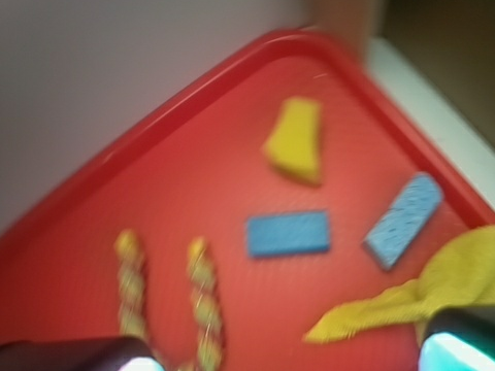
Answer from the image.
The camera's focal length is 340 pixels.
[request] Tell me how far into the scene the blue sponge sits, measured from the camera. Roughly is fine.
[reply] Along the camera's viewing axis, the blue sponge is 26 centimeters out.
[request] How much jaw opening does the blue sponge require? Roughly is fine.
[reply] The width of the blue sponge is 3 centimeters.
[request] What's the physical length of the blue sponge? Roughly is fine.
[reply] The overall length of the blue sponge works out to 8 centimeters.
